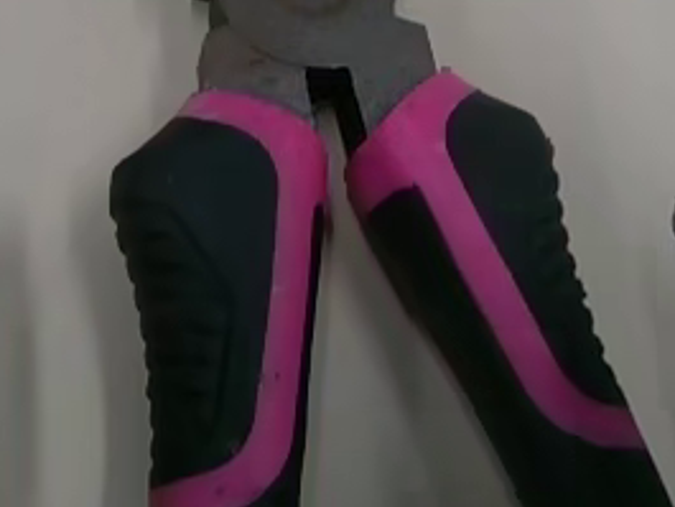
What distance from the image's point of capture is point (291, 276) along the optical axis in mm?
100

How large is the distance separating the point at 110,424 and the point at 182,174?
1.16 inches

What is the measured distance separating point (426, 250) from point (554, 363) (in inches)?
0.65

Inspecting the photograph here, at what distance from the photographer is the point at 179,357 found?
95 mm

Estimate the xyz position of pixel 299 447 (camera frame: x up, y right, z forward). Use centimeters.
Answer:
(-1.8, -0.4, 9.6)

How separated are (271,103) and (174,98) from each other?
0.02 metres

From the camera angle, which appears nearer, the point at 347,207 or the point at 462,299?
the point at 462,299

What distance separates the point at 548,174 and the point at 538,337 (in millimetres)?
19

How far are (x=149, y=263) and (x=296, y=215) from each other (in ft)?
0.05

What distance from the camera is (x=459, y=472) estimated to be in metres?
0.11

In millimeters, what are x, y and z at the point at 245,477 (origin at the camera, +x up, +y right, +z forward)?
(-20, -8, 92)

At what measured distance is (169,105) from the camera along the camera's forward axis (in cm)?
12.4

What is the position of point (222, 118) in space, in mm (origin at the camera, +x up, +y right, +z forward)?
(14, -12, 105)

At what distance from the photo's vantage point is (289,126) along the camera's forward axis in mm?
106

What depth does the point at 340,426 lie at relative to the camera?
114mm

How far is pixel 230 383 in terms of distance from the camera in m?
0.09

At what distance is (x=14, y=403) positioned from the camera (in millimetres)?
108

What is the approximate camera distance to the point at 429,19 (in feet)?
0.45
